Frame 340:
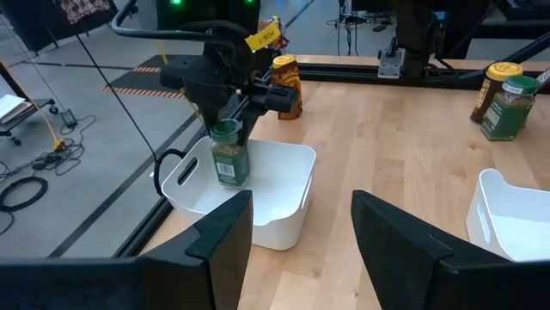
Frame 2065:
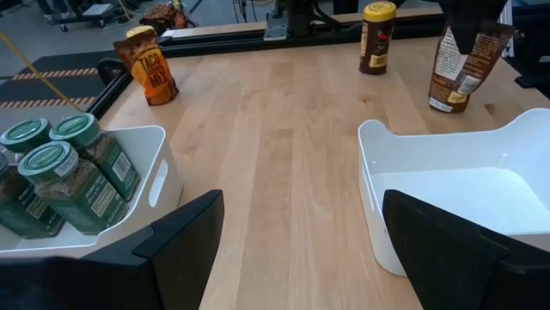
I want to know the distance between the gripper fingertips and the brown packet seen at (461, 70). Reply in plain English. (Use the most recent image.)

It's 35.4 cm.

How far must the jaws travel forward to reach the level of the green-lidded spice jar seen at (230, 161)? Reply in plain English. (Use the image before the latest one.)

Something like 29.9 cm.

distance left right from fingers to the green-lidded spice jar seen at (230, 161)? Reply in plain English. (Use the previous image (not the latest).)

About 8.2 cm left, I think.

